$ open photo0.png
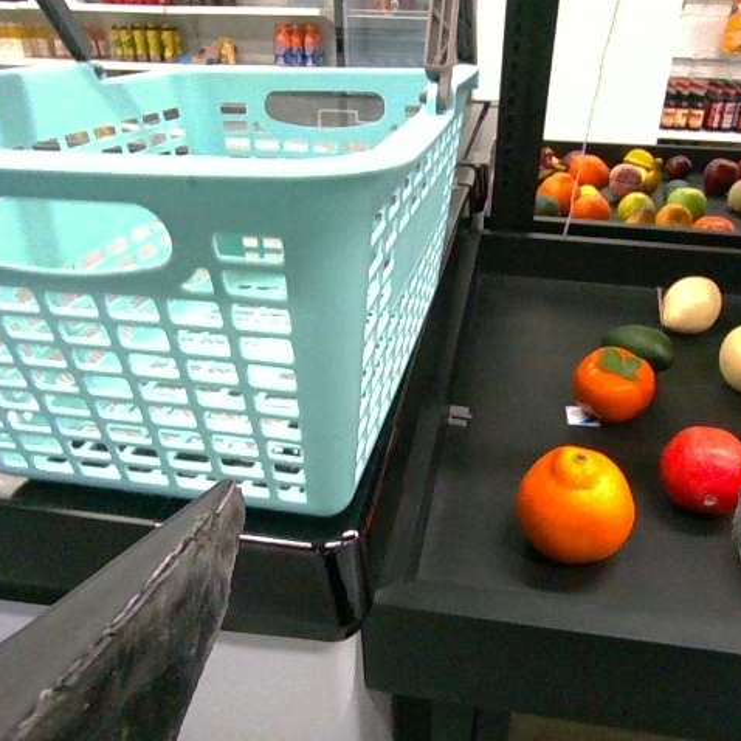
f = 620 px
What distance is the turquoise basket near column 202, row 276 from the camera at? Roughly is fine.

Approximately 0.23 metres

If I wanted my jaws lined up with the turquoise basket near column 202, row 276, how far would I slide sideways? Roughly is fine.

0.09 metres left

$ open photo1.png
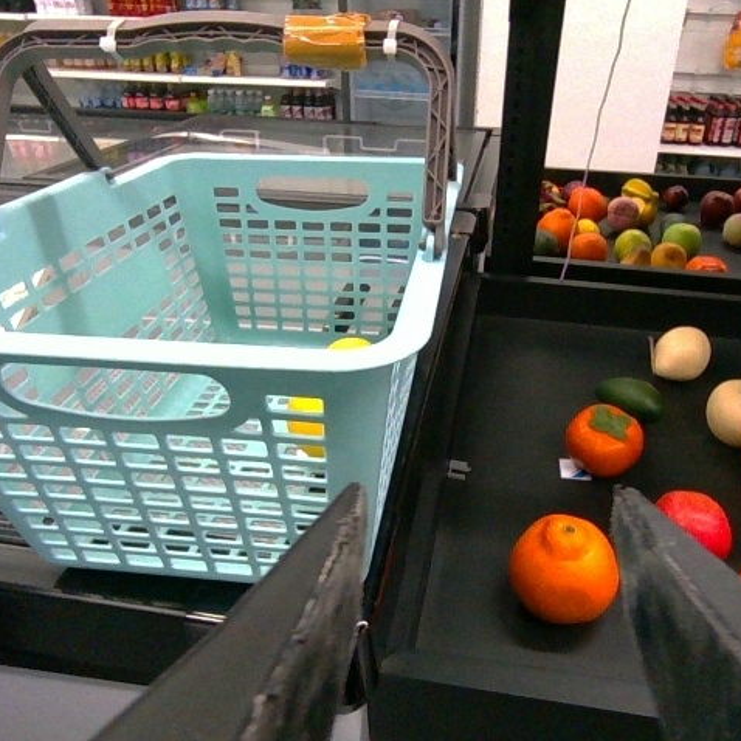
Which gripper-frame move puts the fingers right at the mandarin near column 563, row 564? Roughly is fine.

0.10 metres right / 0.31 metres down / 0.27 metres forward

